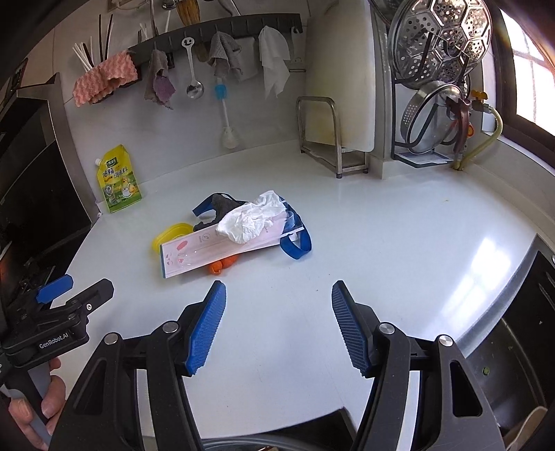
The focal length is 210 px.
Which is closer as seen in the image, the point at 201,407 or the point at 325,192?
the point at 201,407

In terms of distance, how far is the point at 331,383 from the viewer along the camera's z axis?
0.142 m

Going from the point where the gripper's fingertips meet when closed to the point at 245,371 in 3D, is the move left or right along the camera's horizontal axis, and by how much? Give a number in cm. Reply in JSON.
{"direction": "left", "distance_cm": 3.0}

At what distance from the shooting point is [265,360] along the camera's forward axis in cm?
16.8

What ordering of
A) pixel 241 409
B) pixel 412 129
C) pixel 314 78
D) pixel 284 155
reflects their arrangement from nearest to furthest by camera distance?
pixel 241 409, pixel 412 129, pixel 314 78, pixel 284 155

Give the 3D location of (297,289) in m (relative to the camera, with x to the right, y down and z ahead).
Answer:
(0.020, 0.058, 0.226)

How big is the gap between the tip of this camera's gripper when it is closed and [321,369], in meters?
0.088

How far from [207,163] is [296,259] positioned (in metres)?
0.424

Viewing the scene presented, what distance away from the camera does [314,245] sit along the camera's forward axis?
0.276m

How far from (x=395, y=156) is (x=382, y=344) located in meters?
0.426

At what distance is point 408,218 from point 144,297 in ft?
1.327

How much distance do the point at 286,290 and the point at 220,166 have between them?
0.447 metres

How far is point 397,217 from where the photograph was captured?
0.979 feet

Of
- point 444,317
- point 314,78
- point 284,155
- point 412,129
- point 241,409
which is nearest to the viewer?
point 241,409

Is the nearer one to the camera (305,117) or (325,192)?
(325,192)

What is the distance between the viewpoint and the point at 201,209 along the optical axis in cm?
34.6

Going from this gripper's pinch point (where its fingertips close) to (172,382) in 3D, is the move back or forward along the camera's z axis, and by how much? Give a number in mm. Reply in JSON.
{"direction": "back", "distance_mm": 82}

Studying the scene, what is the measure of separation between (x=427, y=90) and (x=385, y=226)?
0.262 meters

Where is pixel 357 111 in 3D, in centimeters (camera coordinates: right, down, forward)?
(13.4, -21.4, 30.2)

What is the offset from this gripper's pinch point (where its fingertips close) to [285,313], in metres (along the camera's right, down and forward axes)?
(0.006, 0.040, 0.075)

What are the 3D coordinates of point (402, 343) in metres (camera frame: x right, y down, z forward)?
(0.046, 0.040, 0.062)

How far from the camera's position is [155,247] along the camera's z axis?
0.296 meters

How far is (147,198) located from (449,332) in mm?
675

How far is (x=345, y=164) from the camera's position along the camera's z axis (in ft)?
1.374

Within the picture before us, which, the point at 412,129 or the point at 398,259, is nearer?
the point at 398,259

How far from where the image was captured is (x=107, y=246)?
354 millimetres

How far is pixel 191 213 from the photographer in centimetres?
39.4
